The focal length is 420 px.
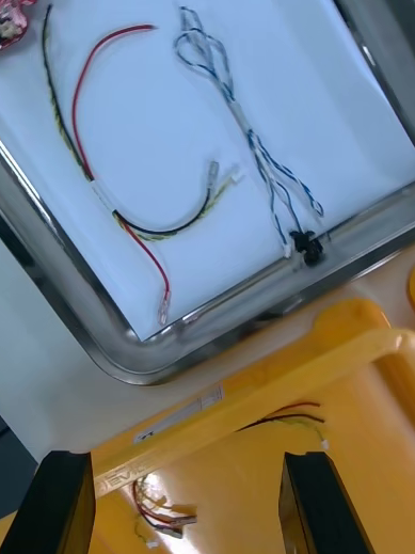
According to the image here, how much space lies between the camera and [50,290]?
0.26 m

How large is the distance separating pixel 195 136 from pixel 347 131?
9.0cm

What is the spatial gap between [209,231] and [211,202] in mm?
19

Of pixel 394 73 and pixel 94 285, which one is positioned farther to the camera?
pixel 94 285

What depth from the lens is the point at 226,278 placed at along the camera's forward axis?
27.9cm

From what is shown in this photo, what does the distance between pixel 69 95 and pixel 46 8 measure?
0.05 meters

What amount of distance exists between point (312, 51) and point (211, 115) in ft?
0.22

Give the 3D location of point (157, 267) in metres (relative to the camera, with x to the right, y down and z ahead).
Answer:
(-0.033, -0.007, 0.279)

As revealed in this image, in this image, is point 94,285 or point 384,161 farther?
point 94,285

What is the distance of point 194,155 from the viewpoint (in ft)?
0.84

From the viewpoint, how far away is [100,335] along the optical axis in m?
0.27

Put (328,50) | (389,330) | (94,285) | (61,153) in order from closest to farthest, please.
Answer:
(389,330) < (328,50) < (61,153) < (94,285)

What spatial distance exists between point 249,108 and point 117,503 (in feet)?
1.01

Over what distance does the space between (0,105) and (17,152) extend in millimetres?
30

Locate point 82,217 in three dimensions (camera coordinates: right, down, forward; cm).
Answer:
(-8.2, -3.9, 27.2)

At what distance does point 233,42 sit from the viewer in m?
0.24

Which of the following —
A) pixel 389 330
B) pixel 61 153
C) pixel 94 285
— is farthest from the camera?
pixel 94 285

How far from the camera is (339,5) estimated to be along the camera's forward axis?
0.753 ft

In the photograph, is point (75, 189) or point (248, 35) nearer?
point (248, 35)

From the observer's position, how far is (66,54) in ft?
0.80

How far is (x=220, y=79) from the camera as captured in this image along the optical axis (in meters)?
0.24

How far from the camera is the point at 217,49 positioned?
0.24 meters

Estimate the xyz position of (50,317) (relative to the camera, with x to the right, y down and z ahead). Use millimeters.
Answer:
(-113, 29, 300)
